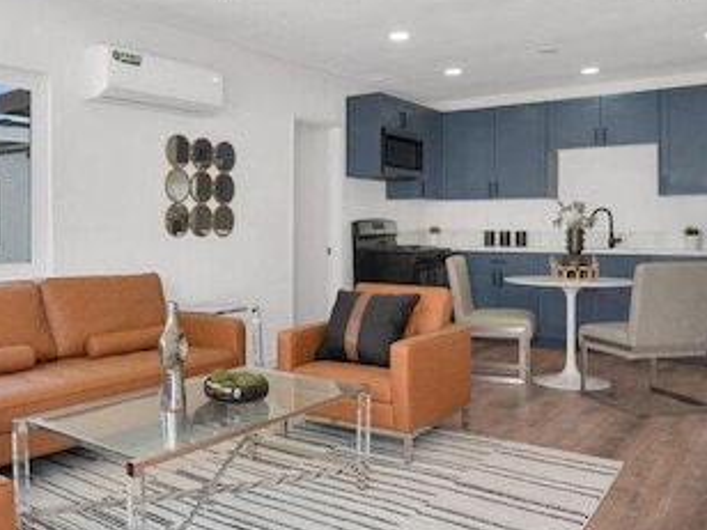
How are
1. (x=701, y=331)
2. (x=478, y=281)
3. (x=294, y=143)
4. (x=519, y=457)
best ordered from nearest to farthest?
(x=519, y=457), (x=701, y=331), (x=294, y=143), (x=478, y=281)

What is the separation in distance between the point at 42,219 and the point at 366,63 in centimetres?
325

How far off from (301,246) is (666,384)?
10.0 ft

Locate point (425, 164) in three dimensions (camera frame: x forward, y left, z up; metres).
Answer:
(7.63, -0.72, 1.08)

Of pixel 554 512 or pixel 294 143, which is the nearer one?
pixel 554 512

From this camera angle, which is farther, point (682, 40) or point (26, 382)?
point (682, 40)

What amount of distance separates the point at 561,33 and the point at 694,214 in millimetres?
2683

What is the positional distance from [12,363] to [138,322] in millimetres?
945

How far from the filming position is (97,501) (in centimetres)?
284

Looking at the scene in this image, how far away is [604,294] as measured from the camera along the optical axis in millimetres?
7018

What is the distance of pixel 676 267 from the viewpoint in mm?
4899

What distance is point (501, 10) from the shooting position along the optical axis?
4688 mm

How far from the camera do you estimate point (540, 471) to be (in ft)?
11.7

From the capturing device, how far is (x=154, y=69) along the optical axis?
434 centimetres

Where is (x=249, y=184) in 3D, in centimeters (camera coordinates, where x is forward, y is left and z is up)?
(554, 85, 64)

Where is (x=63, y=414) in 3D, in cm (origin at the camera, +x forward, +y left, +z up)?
(250, 108, -56)

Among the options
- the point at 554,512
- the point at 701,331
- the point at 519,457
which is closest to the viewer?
the point at 554,512

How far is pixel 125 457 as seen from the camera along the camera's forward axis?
2.03 metres

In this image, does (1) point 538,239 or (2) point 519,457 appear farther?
(1) point 538,239

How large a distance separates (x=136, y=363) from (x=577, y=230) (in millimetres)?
3576

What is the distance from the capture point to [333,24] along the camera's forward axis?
16.0 feet

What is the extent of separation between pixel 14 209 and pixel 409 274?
379cm

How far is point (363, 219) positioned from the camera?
7.05m
